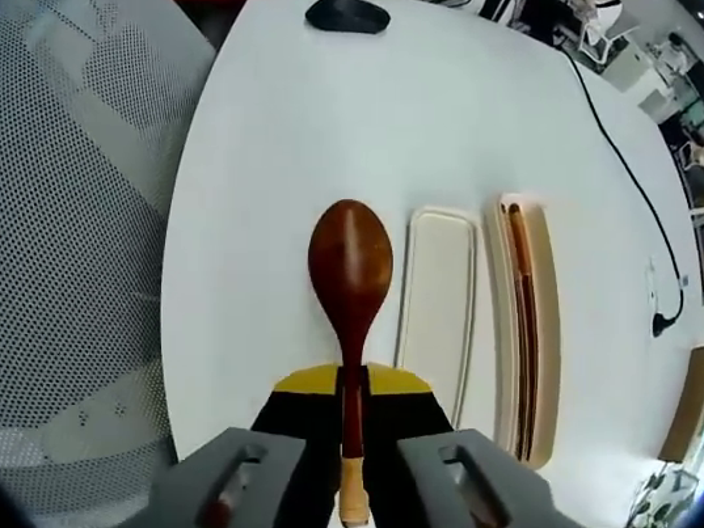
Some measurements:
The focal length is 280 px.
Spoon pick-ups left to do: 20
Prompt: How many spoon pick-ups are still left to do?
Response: There are 20 spoon pick-ups left to do.

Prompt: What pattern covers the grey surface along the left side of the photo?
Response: It is covered with a mesh-like pattern of small dark dots.

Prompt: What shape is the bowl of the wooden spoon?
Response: The bowl of the spoon is oval.

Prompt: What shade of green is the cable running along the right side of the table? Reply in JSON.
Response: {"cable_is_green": false, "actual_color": "black"}

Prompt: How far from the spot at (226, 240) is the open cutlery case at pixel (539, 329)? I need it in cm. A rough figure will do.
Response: 25 centimetres.

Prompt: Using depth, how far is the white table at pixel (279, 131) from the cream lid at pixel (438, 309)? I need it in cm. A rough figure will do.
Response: 18 centimetres.

